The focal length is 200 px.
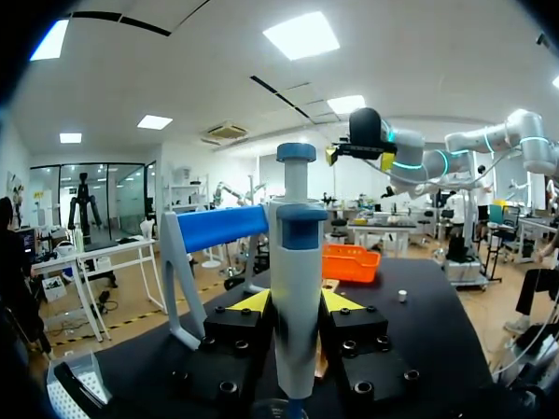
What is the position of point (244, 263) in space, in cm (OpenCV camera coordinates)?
(-56.2, 86.5, 307.3)

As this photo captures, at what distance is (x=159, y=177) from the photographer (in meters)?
4.21

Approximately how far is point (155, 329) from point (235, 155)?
20.277ft

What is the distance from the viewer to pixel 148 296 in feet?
5.59

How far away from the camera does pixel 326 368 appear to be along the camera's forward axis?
0.791 ft

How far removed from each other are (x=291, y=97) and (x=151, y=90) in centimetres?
214.2

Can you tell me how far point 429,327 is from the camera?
0.28 metres

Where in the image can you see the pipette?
(297, 283)

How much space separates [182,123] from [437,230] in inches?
248.11

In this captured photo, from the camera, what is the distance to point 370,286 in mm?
546

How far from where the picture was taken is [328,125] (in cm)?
383.3

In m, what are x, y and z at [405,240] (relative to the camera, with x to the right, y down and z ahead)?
(1.211, 0.291, 1.619)

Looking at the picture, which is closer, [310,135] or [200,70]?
[200,70]

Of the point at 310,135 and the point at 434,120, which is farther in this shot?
the point at 310,135

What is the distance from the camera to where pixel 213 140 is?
4.58 meters

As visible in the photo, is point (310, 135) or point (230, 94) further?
point (310, 135)

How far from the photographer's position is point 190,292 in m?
0.27

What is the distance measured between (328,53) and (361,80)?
76.4 cm
